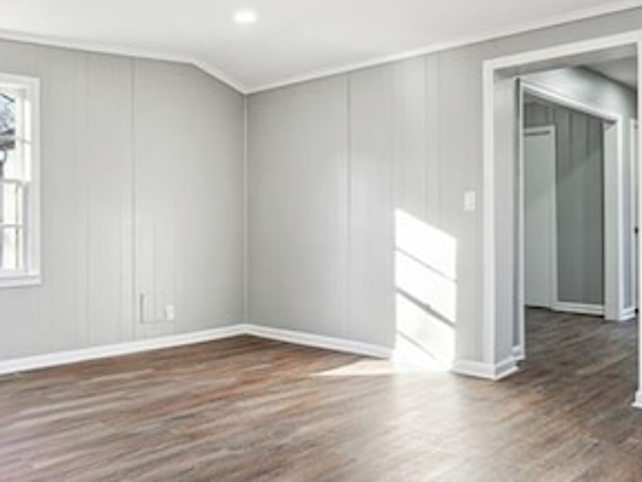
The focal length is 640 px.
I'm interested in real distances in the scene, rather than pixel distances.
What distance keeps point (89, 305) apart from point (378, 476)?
305 centimetres

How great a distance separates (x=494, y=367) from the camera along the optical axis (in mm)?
4692

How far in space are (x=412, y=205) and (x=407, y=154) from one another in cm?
40

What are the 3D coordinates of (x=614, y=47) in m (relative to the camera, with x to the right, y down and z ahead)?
(1.79, -1.20, 4.08)

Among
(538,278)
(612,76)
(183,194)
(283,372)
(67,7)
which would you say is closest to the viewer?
(67,7)

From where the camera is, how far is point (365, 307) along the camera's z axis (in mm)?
5432

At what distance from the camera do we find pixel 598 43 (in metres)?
4.10

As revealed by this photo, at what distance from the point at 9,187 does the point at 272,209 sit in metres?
2.35

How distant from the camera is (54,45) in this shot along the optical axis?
4725mm

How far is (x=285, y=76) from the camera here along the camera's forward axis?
227 inches

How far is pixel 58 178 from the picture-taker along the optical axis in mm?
4801

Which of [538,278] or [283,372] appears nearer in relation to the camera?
[283,372]

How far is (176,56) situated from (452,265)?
290 centimetres

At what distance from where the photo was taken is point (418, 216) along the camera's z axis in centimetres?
507

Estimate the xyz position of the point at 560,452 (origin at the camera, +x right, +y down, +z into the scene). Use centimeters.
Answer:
(115, 102, 328)

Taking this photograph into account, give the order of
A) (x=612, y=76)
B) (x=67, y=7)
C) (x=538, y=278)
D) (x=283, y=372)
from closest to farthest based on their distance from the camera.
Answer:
(x=67, y=7)
(x=283, y=372)
(x=612, y=76)
(x=538, y=278)

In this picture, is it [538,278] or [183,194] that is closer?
[183,194]

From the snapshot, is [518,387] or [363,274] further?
[363,274]

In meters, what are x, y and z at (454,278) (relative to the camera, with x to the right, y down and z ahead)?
(0.97, 0.27, 4.88)

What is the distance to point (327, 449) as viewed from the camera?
3204 mm

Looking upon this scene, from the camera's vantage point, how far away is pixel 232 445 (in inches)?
127

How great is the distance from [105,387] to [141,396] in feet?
1.17

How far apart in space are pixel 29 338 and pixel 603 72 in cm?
596
